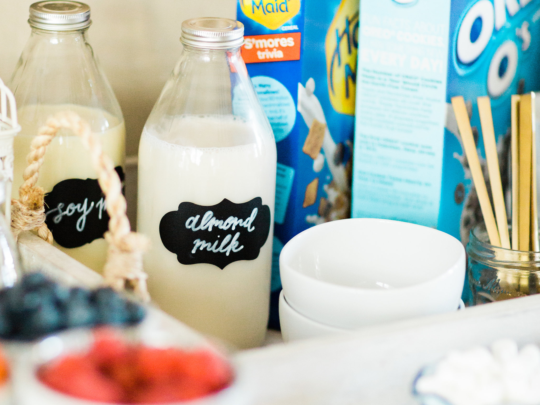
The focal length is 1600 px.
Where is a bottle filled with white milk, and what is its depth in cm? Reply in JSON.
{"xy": [211, 190], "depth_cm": 106.7}
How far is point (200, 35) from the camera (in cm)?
105.8
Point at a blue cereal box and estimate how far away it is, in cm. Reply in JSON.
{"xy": [308, 49], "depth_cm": 112.7}
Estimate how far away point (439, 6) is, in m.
1.117
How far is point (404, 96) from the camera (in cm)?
114.9
